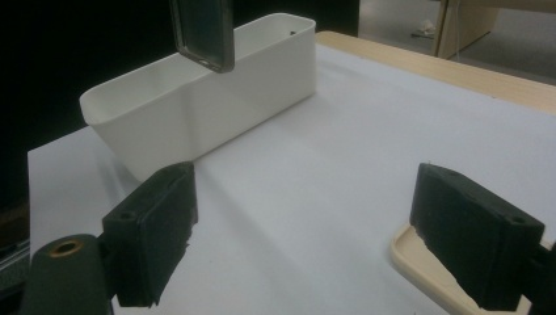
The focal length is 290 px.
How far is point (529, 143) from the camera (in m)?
0.270
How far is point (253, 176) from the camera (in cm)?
30.5
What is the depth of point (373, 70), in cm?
42.3
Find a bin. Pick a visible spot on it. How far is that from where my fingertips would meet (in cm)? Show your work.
Where the fingertips would meet: pixel (299, 179), depth ≈ 11.2 cm
Bin: pixel (197, 112), depth ≈ 30.5 cm
Ahead = object depth - fingertip depth = 30.5 - 11.2 = 19.3 cm
Right of the fingertips ≈ -9.4 cm
Down from the fingertips ≈ -5.8 cm
Straight-line distance = √(ahead² + right² + down²) = √(19.3² + (-9.4)² + (-5.8)²) = 22.2 cm
